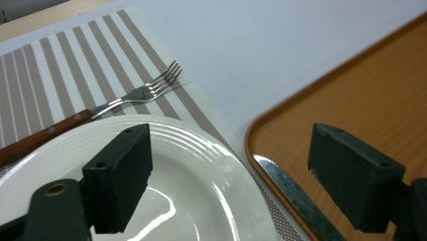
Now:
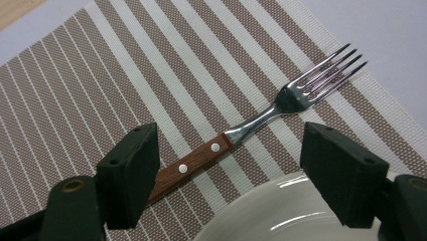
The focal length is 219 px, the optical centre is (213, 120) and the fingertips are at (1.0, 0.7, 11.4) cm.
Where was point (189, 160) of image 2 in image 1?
[60, 124]
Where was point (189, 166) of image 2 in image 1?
[57, 128]
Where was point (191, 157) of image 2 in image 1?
[62, 122]
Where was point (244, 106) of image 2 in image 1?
[109, 95]
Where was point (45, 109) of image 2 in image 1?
out of view
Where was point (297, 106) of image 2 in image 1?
[145, 97]
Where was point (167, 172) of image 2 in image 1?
[39, 131]
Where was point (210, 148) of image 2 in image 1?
[75, 116]
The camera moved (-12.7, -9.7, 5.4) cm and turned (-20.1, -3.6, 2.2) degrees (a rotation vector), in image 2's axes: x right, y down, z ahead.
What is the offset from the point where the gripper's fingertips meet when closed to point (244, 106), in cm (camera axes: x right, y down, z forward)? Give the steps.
In image 1: (109, 95)
Lens distortion: small
With the camera's turn undone = (109, 95) rotated by (20.1, 3.6, -2.2) degrees = (113, 17)
Shift in x = 113 − 244 = -131 px
Pixels from centre = 113 − 213 = -100 px
Depth = (focal length × move right − pixels from centre × move ahead) / shift = (219 × (-12.7) − (-100) × 5.4) / (-131) = (-2781.3 − (-540)) / (-131) = -2241.3 / (-131) = 17.1 cm
Right of the camera = (x − centre x) × depth / focal length = (244 − 213) × 17.1 / 219 = 2.4 cm
Down from the camera = (y − centre y) × depth / focal length = (106 − 120) × 17.1 / 219 = -1.1 cm
Offset = (right, down, depth) − fingertips = (2.4, -1.1, 17.1) − (1.0, 0.7, 11.4) = (1.4, -1.8, 5.7) cm
Between the fingers? no
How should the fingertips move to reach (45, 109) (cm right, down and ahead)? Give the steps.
In image 1: out of view, so can't triangulate
Depth by eye ≈ 18.7 cm
Right of the camera ≈ -14.5 cm
Down from the camera ≈ -0.9 cm
Offset = (right, down, depth) − fingertips = (-14.5, -0.9, 18.7) − (1.0, 0.7, 11.4) = (-15.5, -1.6, 7.3) cm
Between the fingers? no
